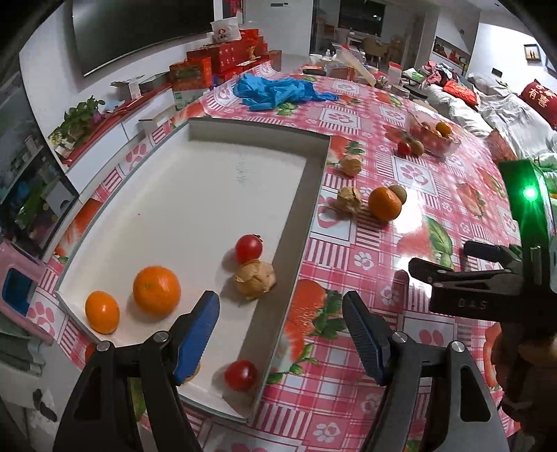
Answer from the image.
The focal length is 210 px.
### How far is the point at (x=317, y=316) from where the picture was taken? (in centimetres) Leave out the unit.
15.9

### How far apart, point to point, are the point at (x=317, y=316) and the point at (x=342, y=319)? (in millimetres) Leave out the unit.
20

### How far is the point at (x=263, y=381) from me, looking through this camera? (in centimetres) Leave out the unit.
10.4

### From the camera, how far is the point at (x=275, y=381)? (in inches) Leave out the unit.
5.1

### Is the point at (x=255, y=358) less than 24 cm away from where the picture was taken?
yes

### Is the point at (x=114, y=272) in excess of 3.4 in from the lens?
yes

